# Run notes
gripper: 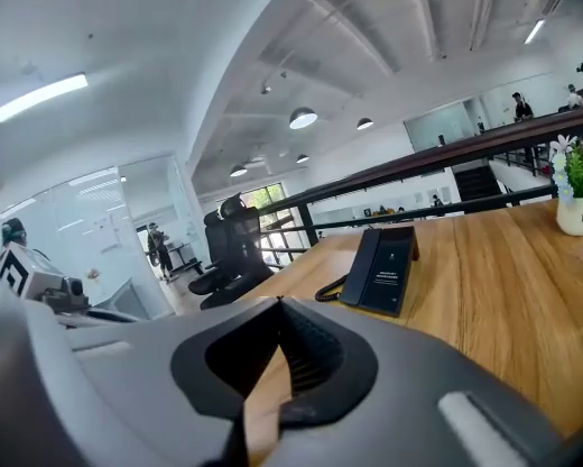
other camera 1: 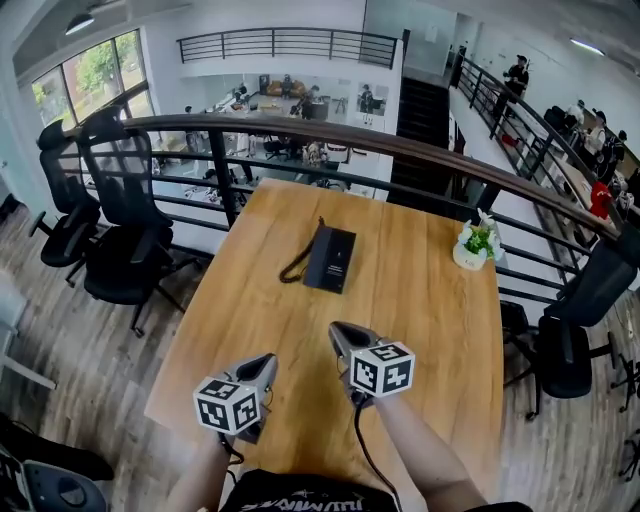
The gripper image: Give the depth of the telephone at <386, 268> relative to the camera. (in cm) Approximately 31.5 cm
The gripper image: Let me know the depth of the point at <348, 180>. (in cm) Approximately 80.1 cm
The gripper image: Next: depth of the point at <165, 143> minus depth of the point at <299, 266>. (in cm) Approximately 153.7 cm
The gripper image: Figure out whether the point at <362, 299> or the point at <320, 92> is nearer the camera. The point at <362, 299>
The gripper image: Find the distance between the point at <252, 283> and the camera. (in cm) Approximately 102.9 cm
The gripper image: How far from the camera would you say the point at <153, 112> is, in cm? Approximately 192.0 cm
